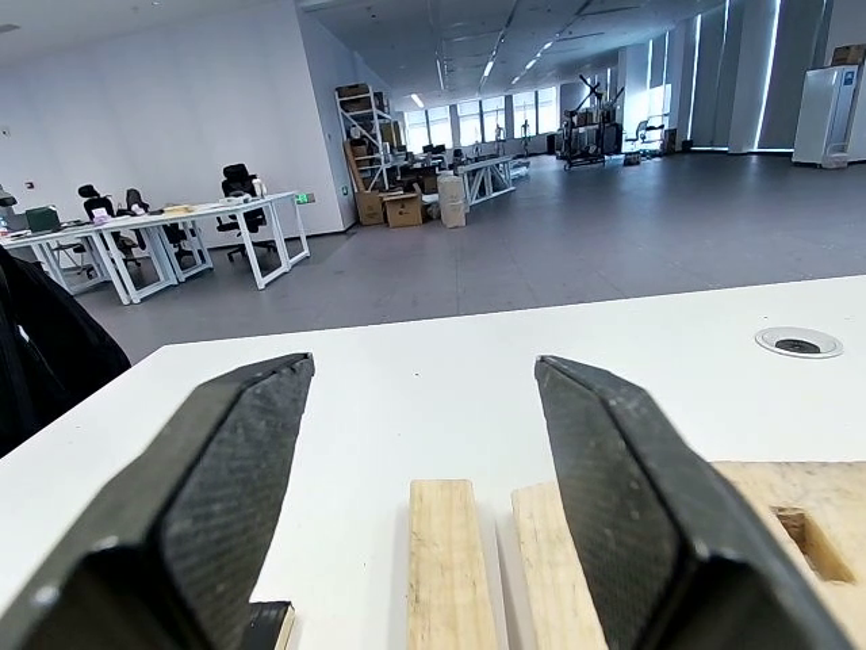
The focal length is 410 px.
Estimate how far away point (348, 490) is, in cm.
26.5
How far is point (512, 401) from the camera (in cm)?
32.7
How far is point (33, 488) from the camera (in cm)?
31.2
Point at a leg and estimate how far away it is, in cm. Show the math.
Pixel: (453, 570)
Edge pixels: (409, 564), (485, 564)
Size in pixels = 485 - 409 = 76 px
Physical size: about 3.4 cm
Depth = focal length * physical size / size in pixels = 410 * 3.4 / 76 = 18.3 cm
